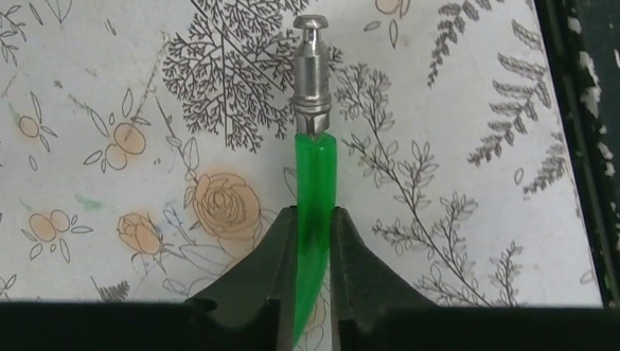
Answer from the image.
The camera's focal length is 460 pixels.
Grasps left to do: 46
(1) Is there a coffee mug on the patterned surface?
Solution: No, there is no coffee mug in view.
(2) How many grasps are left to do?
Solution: 46 grasps
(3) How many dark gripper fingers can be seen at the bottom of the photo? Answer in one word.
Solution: Two
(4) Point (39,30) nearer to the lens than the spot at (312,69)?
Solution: No
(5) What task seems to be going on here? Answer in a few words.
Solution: Gripping a green, metal-topped object
